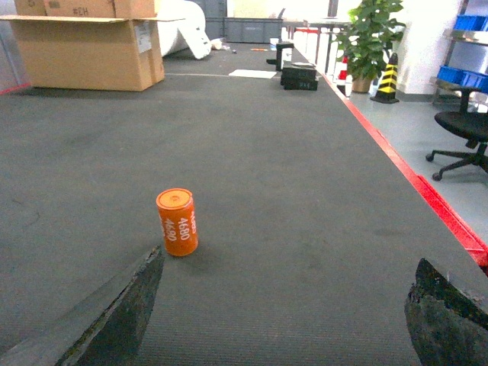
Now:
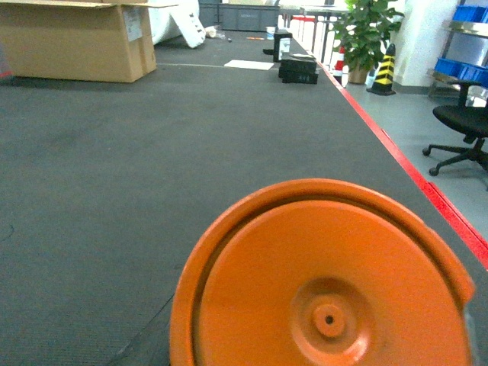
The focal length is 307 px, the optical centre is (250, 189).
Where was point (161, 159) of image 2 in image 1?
[169, 157]
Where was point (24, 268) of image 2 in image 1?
[50, 245]
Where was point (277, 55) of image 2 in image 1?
[279, 64]
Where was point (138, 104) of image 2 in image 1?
[147, 109]
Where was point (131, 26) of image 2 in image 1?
[141, 39]
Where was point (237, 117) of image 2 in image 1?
[240, 121]
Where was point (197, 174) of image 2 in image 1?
[202, 170]
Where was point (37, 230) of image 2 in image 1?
[60, 216]
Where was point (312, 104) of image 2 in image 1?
[311, 108]
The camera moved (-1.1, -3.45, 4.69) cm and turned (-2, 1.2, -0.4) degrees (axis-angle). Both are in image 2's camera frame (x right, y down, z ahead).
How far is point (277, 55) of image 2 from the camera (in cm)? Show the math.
In image 1: (279, 64)
Lens distortion: small
With the camera's turn undone = (279, 64) rotated by (2, -1.2, 0.4) degrees = (274, 52)
Disparity in x = 274 − 277 = -3 px, too small to triangulate
Depth ≈ 153.4 cm
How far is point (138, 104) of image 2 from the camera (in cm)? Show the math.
In image 1: (147, 109)
Lens distortion: small
With the camera's turn undone = (147, 109) rotated by (2, -1.2, 0.4) degrees = (139, 96)
Disparity in y = 96 − 104 = -8 px, too small to triangulate
Depth ≈ 92.5 cm
